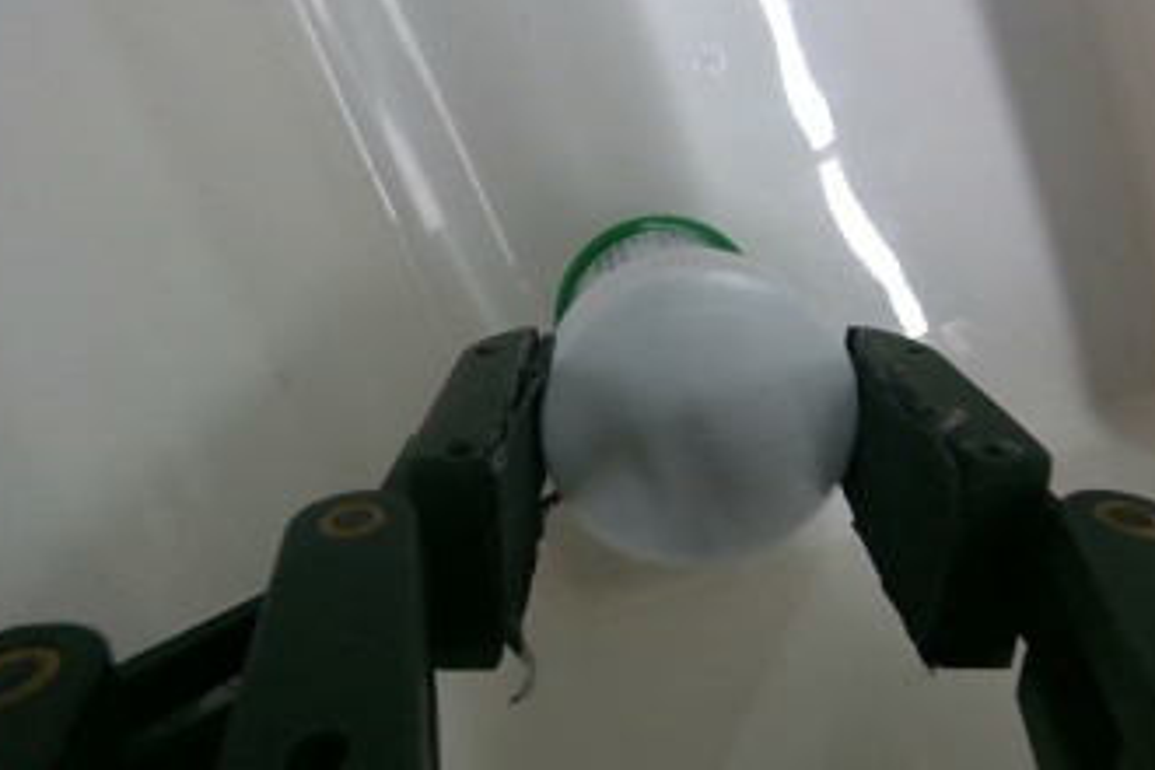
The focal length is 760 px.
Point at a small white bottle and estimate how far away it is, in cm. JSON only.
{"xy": [698, 421], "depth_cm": 8.9}
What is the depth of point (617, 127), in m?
0.161
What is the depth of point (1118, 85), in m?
0.156
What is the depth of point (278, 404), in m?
0.176
